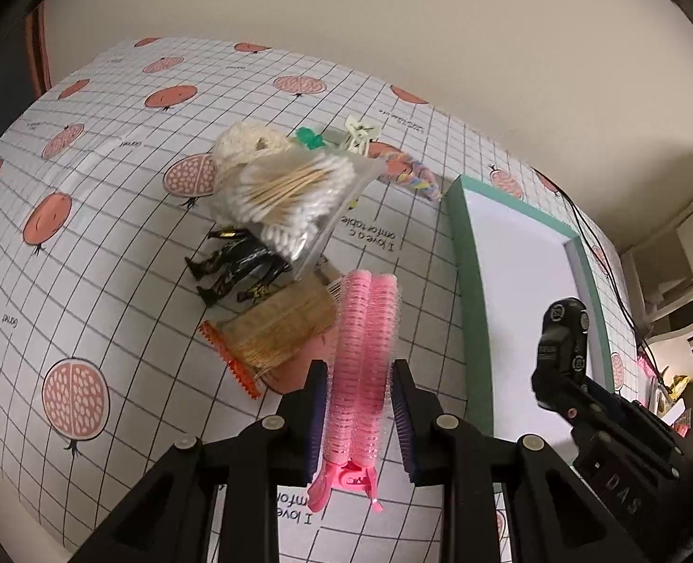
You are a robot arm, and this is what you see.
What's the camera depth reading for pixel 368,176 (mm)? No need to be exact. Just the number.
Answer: 170
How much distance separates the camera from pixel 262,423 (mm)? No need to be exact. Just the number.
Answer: 75
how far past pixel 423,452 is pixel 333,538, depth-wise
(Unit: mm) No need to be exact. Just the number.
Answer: 64
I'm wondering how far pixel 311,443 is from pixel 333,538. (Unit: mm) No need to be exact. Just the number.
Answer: 131
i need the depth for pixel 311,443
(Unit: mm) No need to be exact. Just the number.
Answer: 72
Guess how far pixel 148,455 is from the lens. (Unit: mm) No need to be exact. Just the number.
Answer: 123
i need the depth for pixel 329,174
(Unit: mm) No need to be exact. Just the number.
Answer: 165
